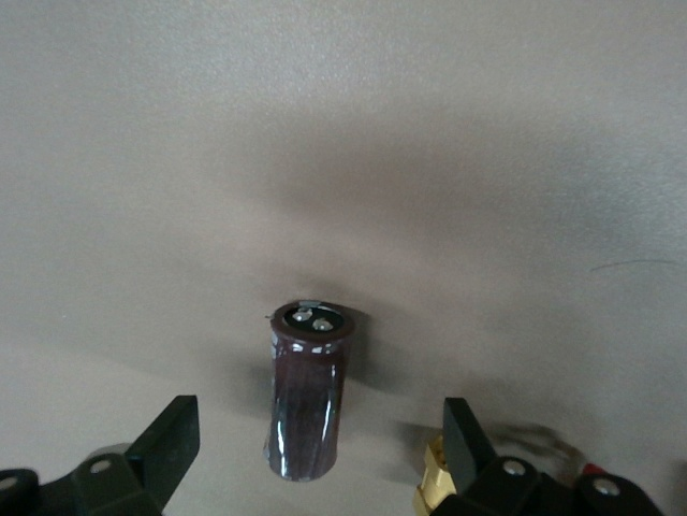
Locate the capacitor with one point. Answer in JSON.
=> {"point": [308, 392]}
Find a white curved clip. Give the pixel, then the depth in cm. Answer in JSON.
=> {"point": null, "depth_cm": null}
